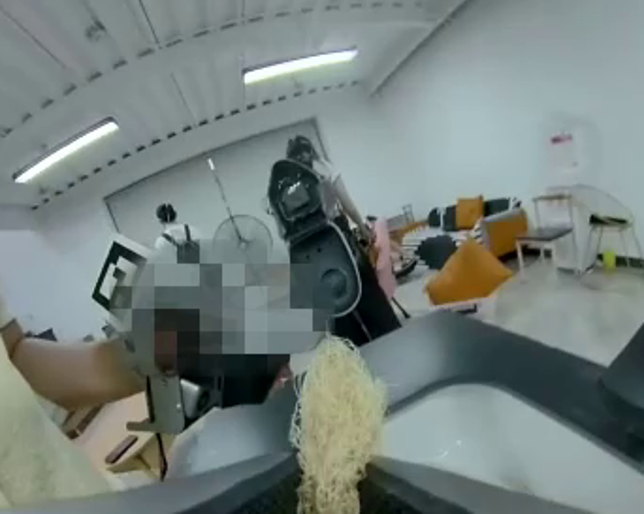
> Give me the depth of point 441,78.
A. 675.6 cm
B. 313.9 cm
B. 313.9 cm
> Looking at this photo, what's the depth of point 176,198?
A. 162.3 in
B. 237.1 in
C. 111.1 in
A. 162.3 in
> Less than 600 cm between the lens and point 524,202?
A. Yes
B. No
A. Yes
